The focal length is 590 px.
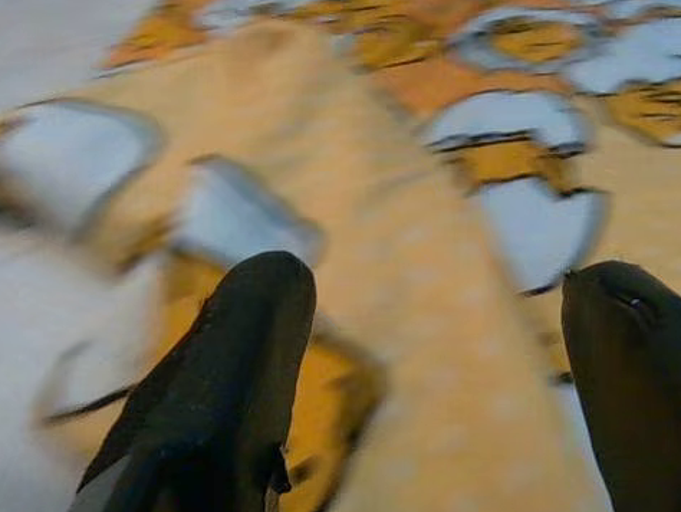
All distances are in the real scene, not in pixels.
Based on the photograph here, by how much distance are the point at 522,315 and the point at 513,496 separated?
82mm

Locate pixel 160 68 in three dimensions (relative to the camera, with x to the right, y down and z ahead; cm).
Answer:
(-15.9, -16.6, 52.4)

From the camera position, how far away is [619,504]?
78 mm

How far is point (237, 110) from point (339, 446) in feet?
0.82

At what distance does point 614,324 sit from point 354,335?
0.20 m

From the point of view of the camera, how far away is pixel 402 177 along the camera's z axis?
1.142 feet

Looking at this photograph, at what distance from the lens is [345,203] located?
13.12 inches

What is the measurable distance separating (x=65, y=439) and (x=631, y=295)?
32.3cm

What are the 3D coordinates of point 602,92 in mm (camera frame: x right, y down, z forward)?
(240, -149, 507)

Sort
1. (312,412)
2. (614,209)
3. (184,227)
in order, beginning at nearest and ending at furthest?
(312,412) → (184,227) → (614,209)

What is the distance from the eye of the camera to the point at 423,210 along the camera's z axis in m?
0.32

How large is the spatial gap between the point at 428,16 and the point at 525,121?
274 mm

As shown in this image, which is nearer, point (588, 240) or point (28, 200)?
point (588, 240)

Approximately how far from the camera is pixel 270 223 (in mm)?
332

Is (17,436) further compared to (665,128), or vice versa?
(665,128)

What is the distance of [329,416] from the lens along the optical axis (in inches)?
10.27

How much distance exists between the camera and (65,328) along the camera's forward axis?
0.40 meters

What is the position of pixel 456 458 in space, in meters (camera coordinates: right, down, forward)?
(0.050, 0.087, 0.248)

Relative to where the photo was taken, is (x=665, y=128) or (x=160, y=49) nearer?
(x=665, y=128)

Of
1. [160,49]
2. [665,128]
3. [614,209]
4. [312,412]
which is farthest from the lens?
[160,49]

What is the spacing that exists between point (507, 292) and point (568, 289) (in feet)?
0.60

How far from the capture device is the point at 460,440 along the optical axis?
250 mm

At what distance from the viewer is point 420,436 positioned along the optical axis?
254 millimetres
